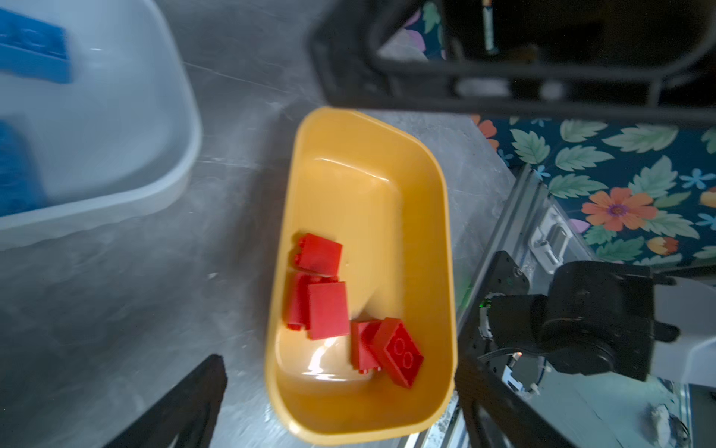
**Would you say the yellow tub is behind the point at x=310, y=298, depth-wise, from the camera's view?**
Yes.

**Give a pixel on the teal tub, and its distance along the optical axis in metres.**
This image doesn't seem to have a teal tub in it.

